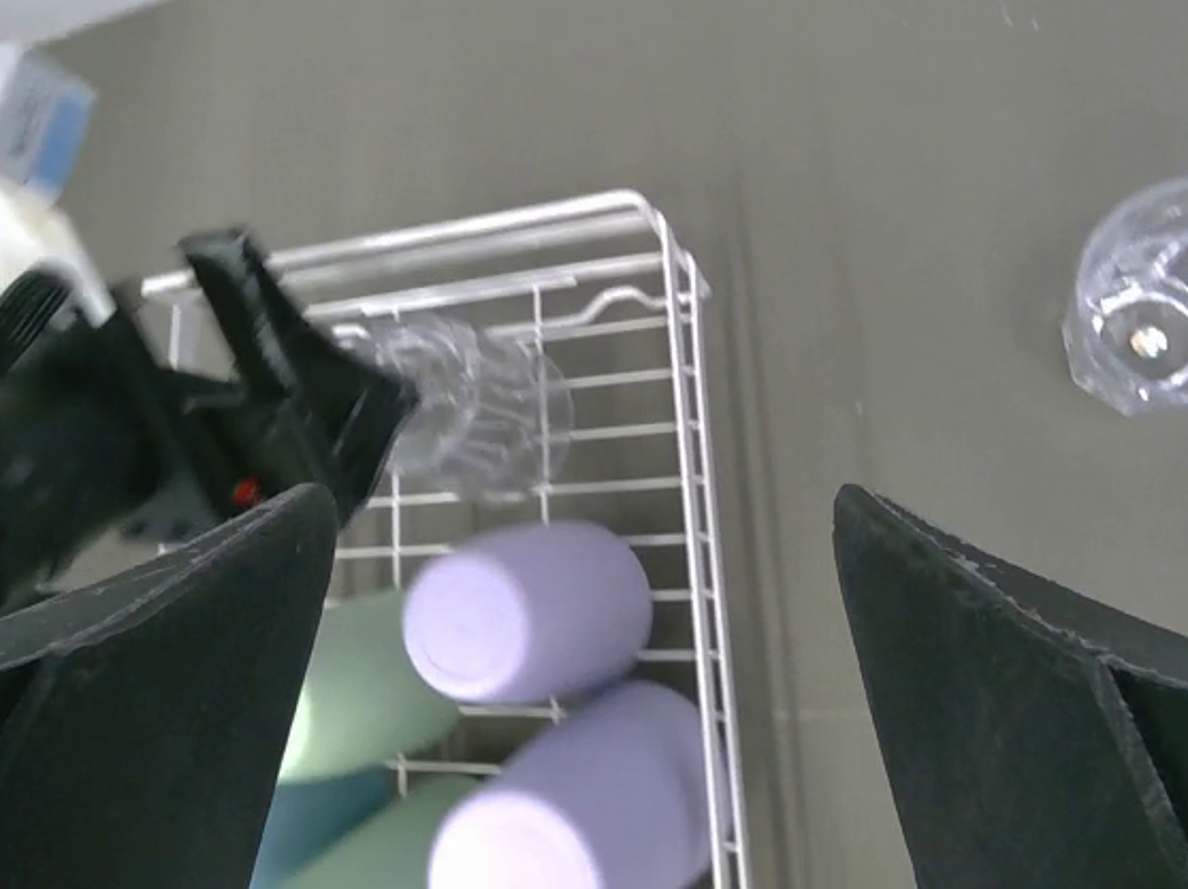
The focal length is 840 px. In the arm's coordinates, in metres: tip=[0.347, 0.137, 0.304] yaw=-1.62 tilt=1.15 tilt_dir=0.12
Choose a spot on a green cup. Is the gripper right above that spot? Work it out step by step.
Green cup: pixel (370, 710)
Where the gripper would land: (792, 565)
Offset right in the image ≈ -0.157 m
Offset up in the image ≈ -0.062 m
Image right, in the arm's axes = (cos(yaw), sin(yaw)) = (cos(-1.62), sin(-1.62)) = (-0.049, -0.999)
Image up, in the arm's axes = (-sin(yaw), cos(yaw)) = (0.999, -0.049)
Move = offset right * image right + offset up * image up = -0.157 * (-0.049, -0.999) + (-0.062) * (0.999, -0.049) = (-0.054, 0.160) m
Target = tip + move = (0.347, 0.137) + (-0.054, 0.160) = (0.293, 0.297) m
Length of the move = sqrt((-0.054)^2 + 0.160^2) = 0.169 m
Lined up (within 0.02 m)? 0.169 >= 0.02, so no
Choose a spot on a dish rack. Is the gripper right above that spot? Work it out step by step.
Dish rack: pixel (643, 403)
Where the gripper would land: (792, 565)
Offset right in the image ≈ -0.074 m
Offset up in the image ≈ 0.085 m
Image right, in the arm's axes = (cos(yaw), sin(yaw)) = (cos(-1.62), sin(-1.62)) = (-0.049, -0.999)
Image up, in the arm's axes = (-sin(yaw), cos(yaw)) = (0.999, -0.049)
Move = offset right * image right + offset up * image up = -0.074 * (-0.049, -0.999) + 0.085 * (0.999, -0.049) = (0.089, 0.070) m
Target = tip + move = (0.347, 0.137) + (0.089, 0.070) = (0.436, 0.207) m
Length of the move = sqrt(0.089^2 + 0.070^2) = 0.113 m
Lined up (within 0.02 m)? 0.113 >= 0.02, so no
